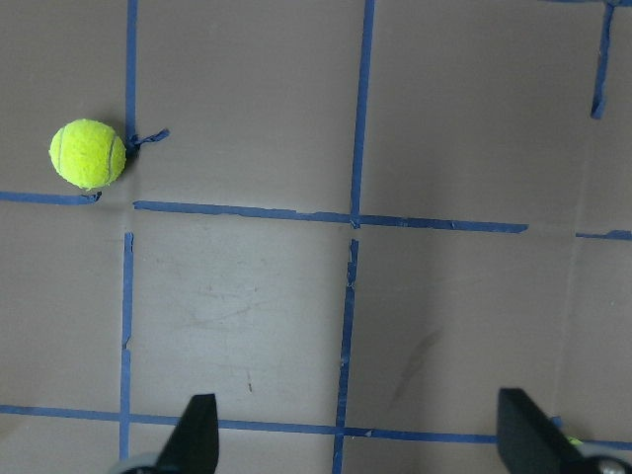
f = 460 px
Taking depth into account, the surface at (x=287, y=420) and the surface at (x=106, y=109) are 391 mm apart.
The depth of the surface at (x=440, y=168) is 484 mm.
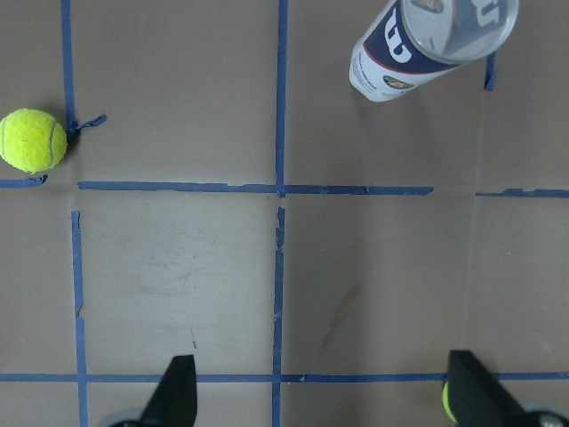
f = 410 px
Taking depth into account, the surface at (x=445, y=201) and the surface at (x=516, y=143) are 110 mm apart.
The depth of the surface at (x=74, y=193) is 482 mm.
